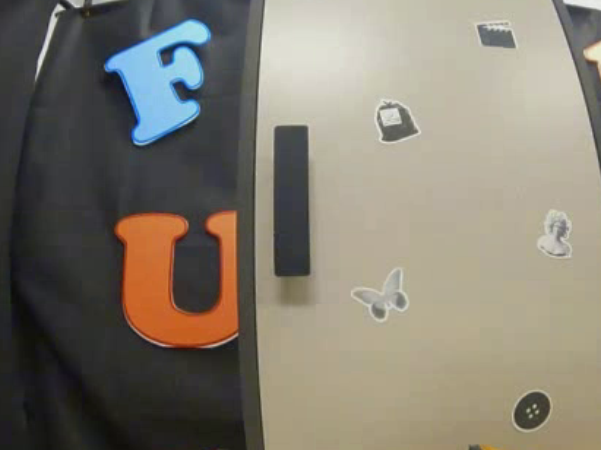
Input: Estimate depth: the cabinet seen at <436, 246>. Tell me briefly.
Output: About 38.6 centimetres from the camera.
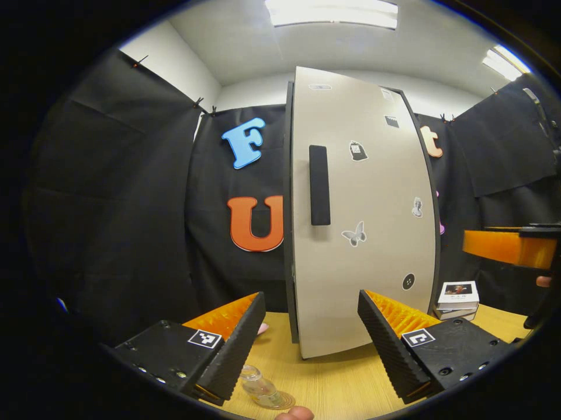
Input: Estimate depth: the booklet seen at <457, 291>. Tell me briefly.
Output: About 37.8 centimetres from the camera.
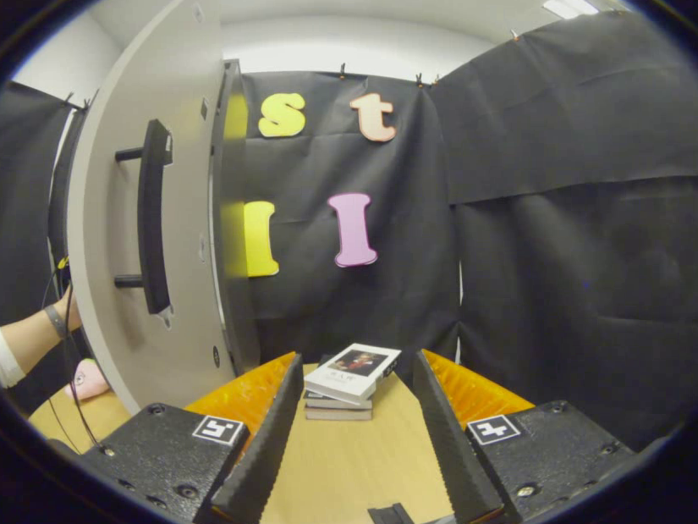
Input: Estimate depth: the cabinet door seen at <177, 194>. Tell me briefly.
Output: About 26.9 centimetres from the camera.
